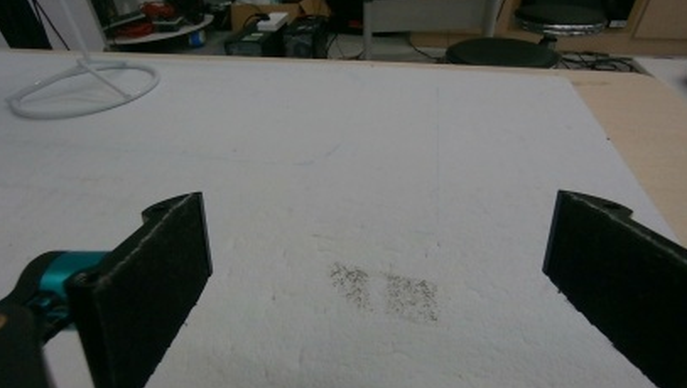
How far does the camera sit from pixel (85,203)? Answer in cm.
22.7cm

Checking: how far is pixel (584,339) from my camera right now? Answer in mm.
149mm

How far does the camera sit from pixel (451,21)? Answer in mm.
1749mm

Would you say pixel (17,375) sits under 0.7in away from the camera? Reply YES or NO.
NO

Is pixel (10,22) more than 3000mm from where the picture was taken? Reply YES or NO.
NO

